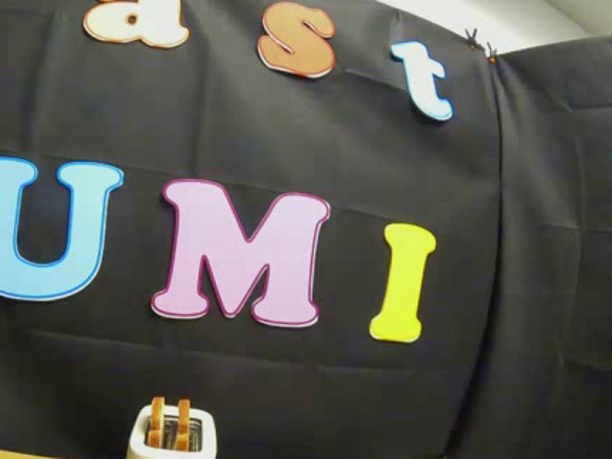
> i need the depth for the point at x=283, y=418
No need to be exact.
35 in.
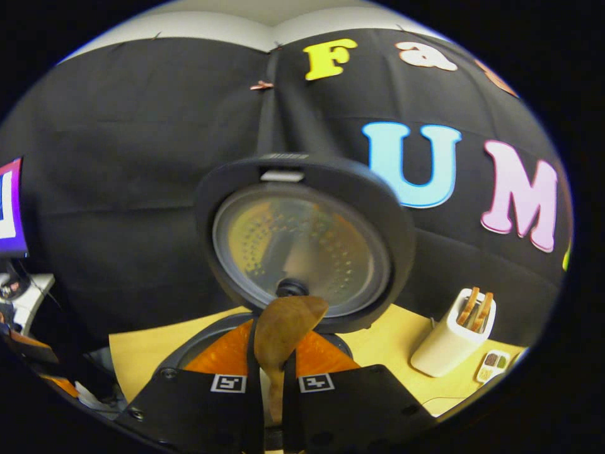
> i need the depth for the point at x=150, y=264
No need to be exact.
28 in.
